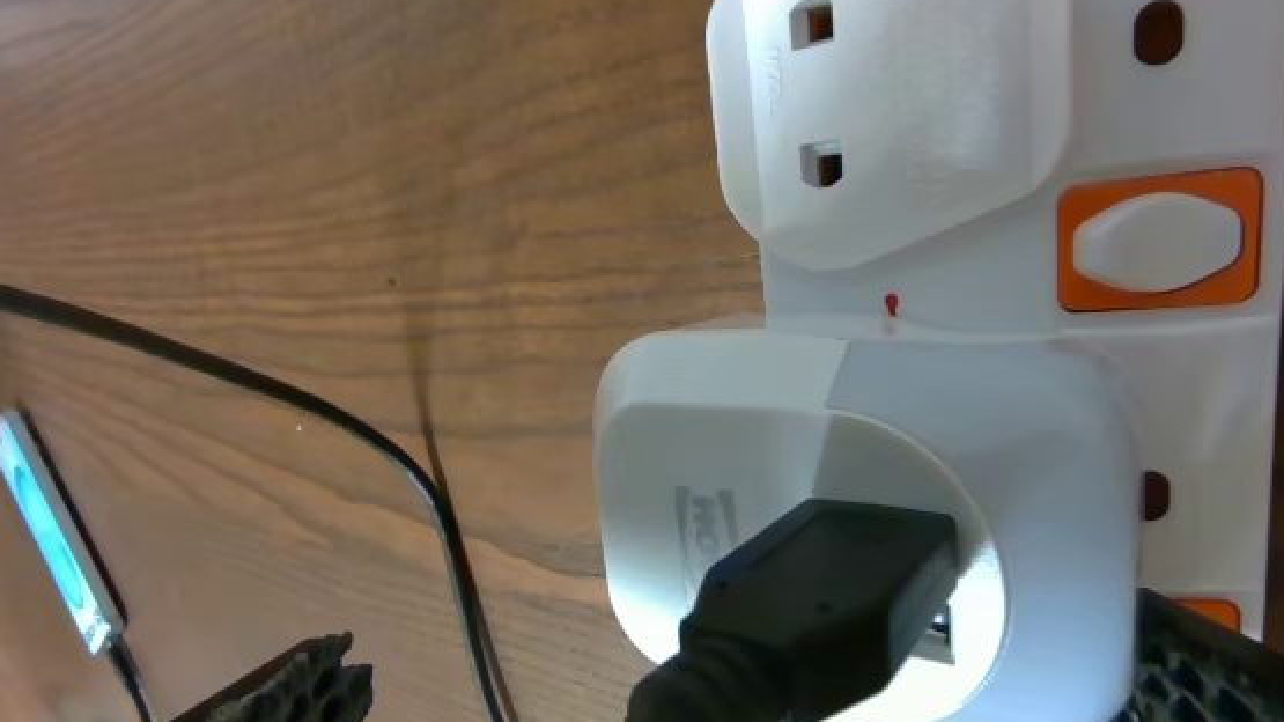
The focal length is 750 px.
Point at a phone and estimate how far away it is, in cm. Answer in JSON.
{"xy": [26, 470], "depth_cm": 43.2}
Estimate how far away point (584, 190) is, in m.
0.166
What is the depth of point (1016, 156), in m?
0.091
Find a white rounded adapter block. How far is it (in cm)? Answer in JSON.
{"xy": [757, 422], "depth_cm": 8.4}
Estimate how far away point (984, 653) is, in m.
0.075
